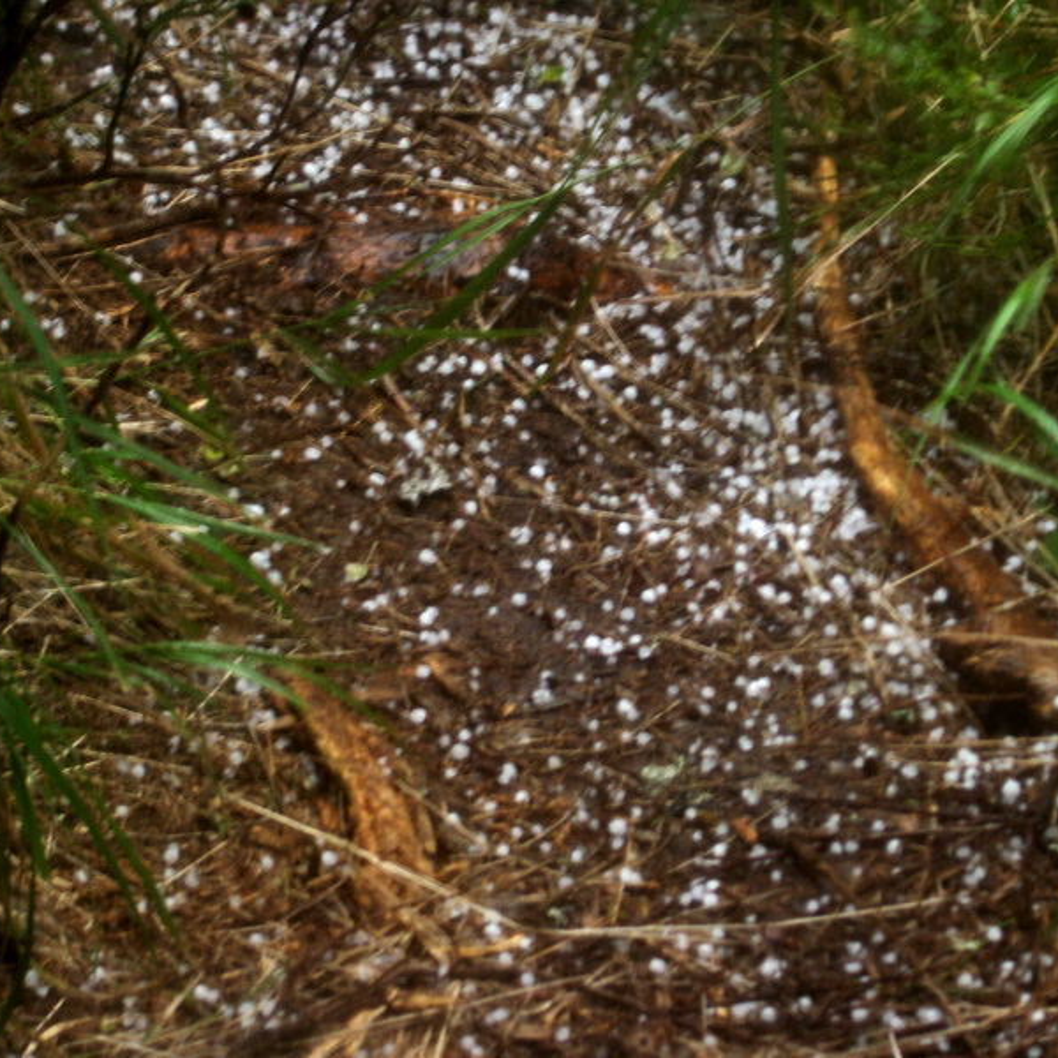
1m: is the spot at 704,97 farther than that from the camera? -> Yep.
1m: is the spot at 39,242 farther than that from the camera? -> Yep.
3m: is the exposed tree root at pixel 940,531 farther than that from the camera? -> Nope.
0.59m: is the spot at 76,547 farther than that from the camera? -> Yep.
